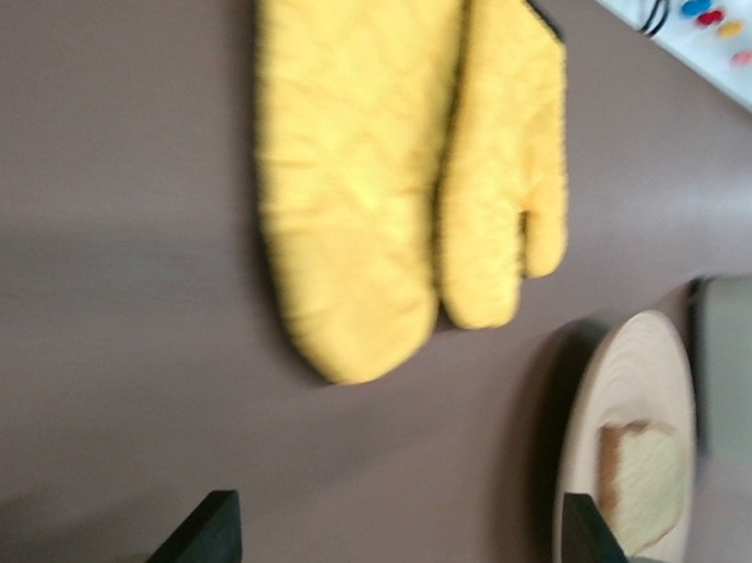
To line up with the bread, the gripper must shift right.
The plate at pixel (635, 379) lies roughly 0.371 meters from the fingertips.
